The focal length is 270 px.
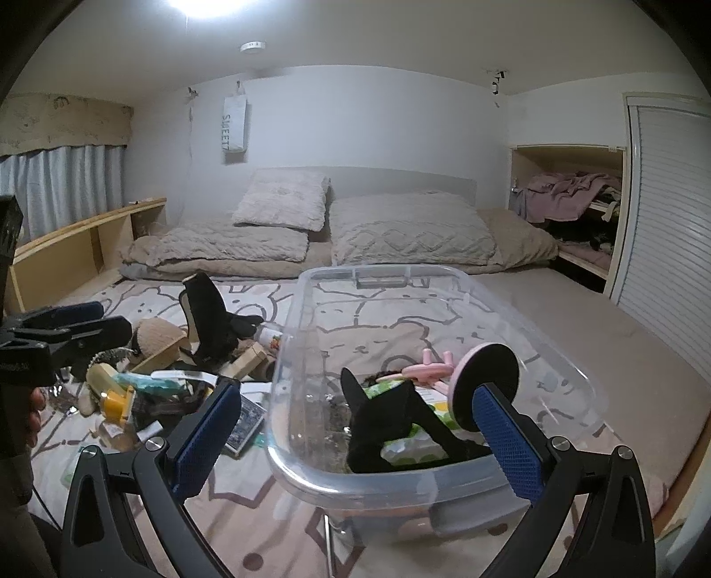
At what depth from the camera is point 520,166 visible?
4.085 ft

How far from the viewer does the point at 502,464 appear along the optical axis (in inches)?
3.08

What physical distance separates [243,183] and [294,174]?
30.1cm

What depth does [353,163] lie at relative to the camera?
1.22 meters

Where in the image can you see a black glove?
[391, 427]

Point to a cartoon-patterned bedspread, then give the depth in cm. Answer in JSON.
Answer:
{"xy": [276, 525], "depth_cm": 22.8}

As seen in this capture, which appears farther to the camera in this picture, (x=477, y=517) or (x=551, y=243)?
(x=551, y=243)

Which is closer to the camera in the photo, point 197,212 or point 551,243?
point 551,243

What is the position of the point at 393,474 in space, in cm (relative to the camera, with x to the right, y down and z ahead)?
(1.8, 8.5, 11.9)

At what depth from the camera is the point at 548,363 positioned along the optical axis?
8.92 inches

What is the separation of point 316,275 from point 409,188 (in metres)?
1.08

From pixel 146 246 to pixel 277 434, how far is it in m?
1.18

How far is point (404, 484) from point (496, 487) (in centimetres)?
5.7

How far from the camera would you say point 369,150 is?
1.20 meters

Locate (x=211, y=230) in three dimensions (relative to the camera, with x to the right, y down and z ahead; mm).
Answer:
(-590, -307, 965)

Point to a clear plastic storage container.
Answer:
[445,485]

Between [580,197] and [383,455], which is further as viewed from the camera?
[580,197]

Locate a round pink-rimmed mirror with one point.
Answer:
(490,365)

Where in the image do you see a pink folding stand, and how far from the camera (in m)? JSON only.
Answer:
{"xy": [427, 369], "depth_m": 0.343}

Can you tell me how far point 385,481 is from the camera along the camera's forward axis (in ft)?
0.38

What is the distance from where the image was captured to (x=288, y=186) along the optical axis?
1065 mm

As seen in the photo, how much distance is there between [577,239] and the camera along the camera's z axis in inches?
38.83
